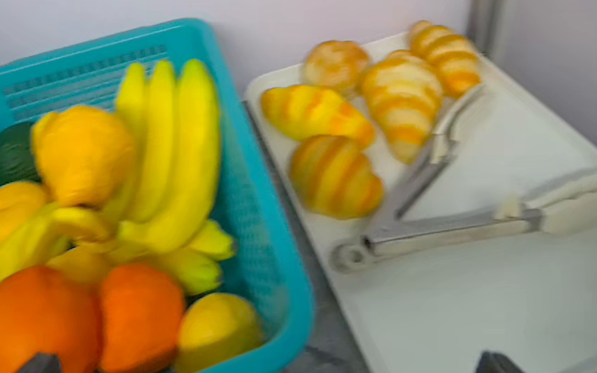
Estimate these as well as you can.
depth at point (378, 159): 0.460 m
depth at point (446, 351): 0.350 m
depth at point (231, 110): 0.367 m
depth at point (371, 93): 0.483 m
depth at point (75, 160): 0.314 m
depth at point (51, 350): 0.272 m
